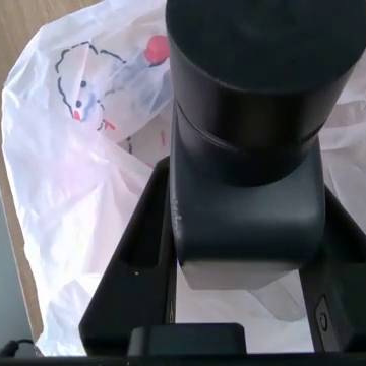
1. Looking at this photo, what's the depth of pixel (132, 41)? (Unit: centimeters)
20.8 cm.
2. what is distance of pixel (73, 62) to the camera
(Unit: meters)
0.196 m.
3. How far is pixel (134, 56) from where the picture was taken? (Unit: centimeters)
21.3 cm.
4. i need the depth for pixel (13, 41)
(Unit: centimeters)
30.2 cm.
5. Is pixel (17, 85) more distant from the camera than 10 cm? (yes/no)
Yes.
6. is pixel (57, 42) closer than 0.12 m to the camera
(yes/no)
No.
